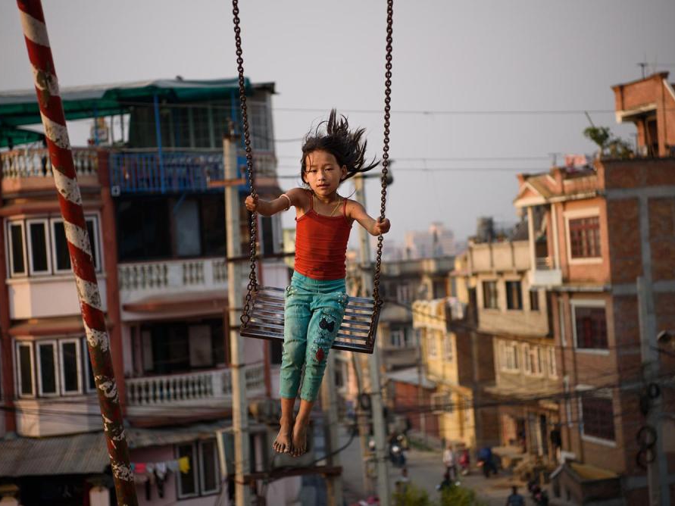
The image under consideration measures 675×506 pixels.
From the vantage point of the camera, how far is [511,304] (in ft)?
148

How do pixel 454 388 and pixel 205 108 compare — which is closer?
pixel 205 108

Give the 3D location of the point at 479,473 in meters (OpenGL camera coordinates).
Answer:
(6.54, -10.16, -45.65)

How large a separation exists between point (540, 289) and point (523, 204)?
3518mm

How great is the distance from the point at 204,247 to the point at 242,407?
326 inches

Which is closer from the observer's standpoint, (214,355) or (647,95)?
(214,355)

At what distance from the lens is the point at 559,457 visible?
39844 millimetres

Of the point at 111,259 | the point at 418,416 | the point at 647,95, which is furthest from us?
the point at 418,416

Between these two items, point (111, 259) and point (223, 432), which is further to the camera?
point (111, 259)

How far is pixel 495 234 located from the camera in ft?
179

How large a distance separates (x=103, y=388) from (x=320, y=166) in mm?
2510

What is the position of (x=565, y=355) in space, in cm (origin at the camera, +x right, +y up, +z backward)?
(899, -405, -3900)

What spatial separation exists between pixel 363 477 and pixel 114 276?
21.9m

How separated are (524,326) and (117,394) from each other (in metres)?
36.6

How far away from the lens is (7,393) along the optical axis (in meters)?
25.0

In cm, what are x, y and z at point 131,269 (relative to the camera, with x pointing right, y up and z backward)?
(-537, -42, -2576)

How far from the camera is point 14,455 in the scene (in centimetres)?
2430

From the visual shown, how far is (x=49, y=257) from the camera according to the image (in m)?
24.9

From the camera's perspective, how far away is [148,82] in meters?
26.4

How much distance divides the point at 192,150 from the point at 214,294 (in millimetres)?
4052

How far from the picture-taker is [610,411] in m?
36.2

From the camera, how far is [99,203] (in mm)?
25323

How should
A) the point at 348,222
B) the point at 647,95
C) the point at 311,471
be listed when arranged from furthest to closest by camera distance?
the point at 647,95
the point at 311,471
the point at 348,222
